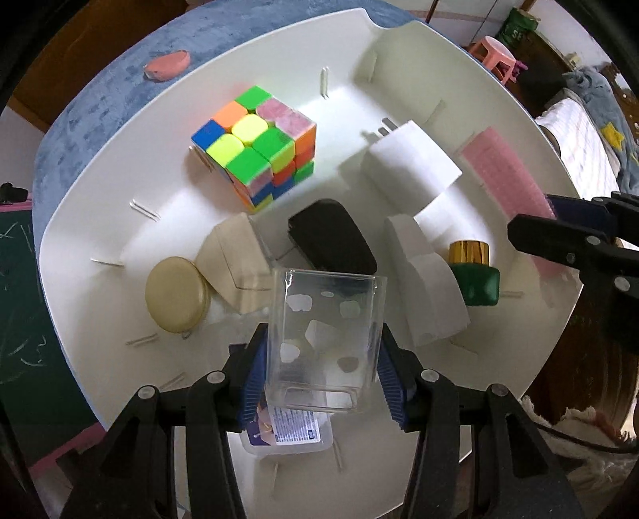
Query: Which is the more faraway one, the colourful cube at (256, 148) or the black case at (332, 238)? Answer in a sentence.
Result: The black case is deeper.
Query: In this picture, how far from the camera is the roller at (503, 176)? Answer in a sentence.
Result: It's 88 millimeters away.
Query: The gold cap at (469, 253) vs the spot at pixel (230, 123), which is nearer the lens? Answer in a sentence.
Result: The spot at pixel (230, 123) is closer to the camera.
